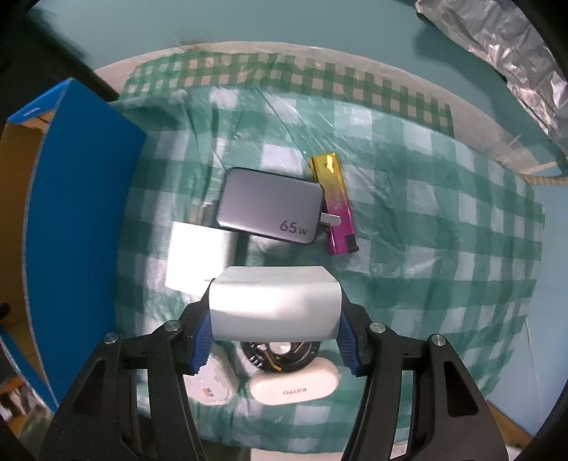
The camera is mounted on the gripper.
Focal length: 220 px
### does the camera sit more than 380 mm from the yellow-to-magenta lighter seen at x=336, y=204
no

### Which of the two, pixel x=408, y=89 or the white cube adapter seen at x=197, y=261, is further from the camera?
Pixel x=408, y=89 sits farther back.

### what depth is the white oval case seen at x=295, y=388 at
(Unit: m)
Close to 0.141 m.

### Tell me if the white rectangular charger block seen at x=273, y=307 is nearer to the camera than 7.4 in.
yes

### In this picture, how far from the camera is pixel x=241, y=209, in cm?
Close to 13.7 cm.

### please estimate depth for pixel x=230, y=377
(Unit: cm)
About 15.6 cm.

